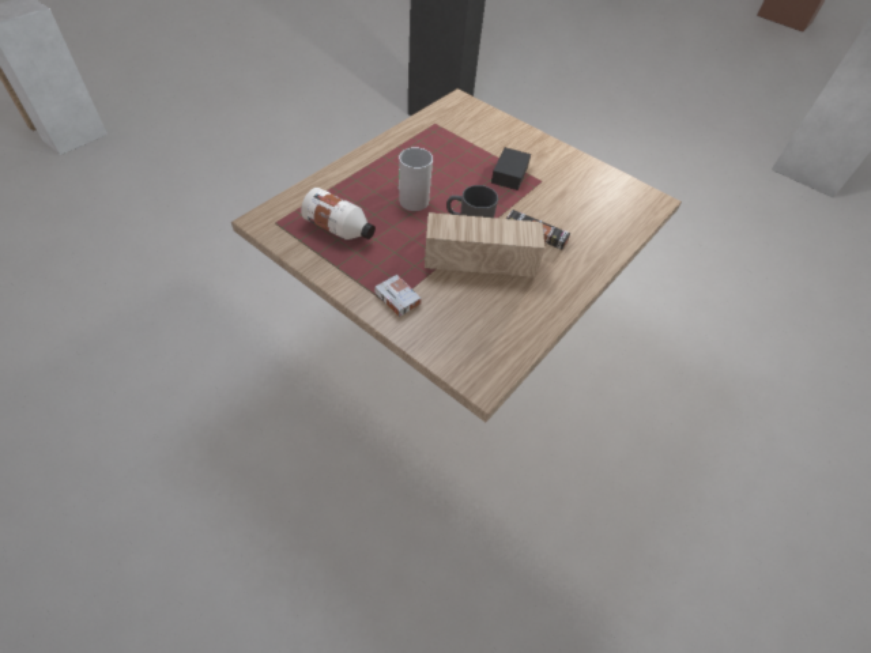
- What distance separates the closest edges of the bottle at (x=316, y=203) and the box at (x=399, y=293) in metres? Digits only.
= 0.100
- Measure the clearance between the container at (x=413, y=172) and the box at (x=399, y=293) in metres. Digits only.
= 0.199
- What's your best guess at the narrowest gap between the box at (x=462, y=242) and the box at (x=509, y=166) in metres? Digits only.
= 0.186
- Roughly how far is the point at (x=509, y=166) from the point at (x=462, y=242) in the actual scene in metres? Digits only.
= 0.311
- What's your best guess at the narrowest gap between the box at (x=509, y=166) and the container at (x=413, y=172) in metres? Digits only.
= 0.151
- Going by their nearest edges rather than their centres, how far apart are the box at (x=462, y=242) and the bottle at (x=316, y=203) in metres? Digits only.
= 0.100
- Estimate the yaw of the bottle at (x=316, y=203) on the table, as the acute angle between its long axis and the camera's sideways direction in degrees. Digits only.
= 32
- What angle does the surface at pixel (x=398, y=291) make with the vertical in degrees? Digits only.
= 90
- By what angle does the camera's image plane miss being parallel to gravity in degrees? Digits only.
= 52
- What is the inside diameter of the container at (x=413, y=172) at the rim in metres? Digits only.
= 0.063
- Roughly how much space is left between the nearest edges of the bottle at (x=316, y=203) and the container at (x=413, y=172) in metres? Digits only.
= 0.101
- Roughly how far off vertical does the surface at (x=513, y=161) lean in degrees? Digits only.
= 90
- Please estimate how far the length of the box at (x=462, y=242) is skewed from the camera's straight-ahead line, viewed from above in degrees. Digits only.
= 88
